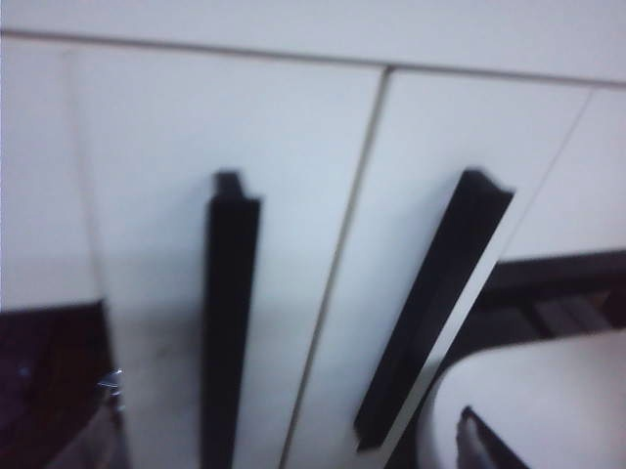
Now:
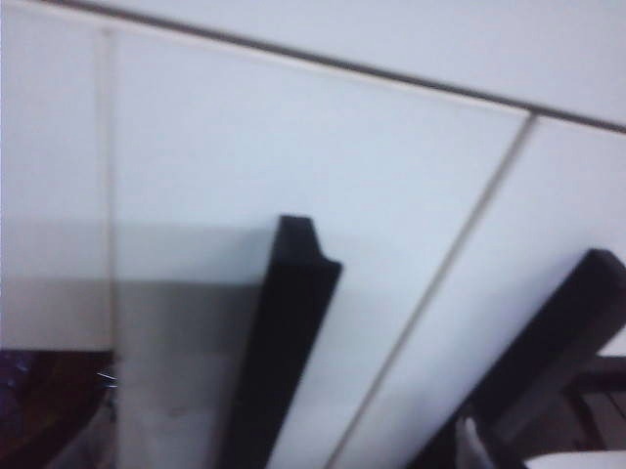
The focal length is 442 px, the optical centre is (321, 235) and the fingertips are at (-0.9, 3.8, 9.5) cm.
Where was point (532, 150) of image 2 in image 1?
[393, 101]
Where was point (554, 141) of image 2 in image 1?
[412, 89]
